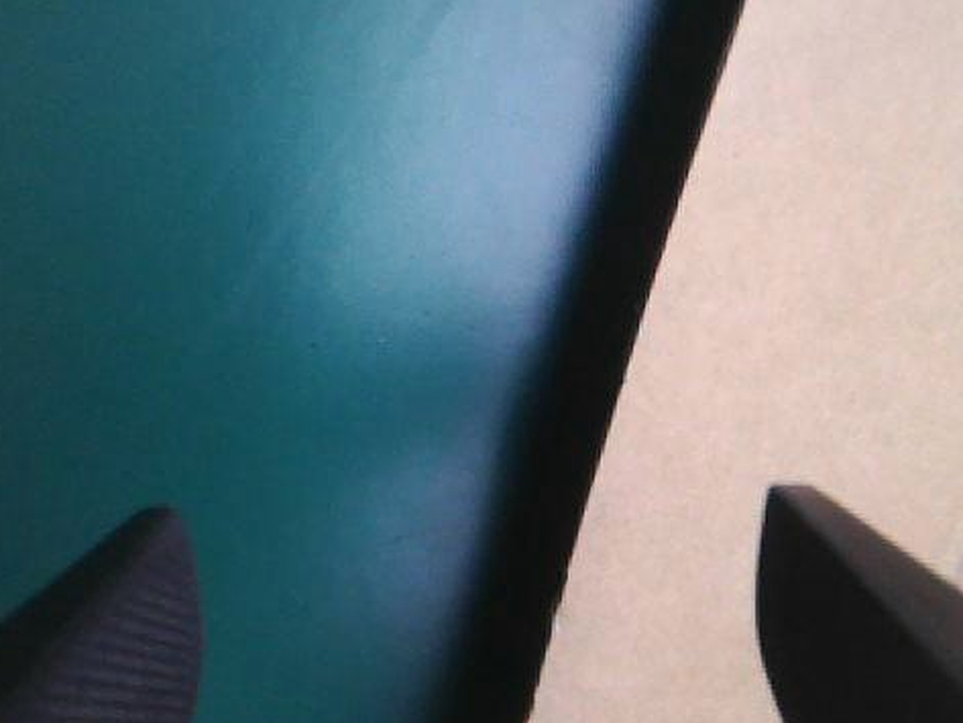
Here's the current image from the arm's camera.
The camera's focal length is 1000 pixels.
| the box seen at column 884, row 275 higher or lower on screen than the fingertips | higher |
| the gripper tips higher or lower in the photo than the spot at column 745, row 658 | higher |
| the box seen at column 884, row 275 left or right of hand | right |
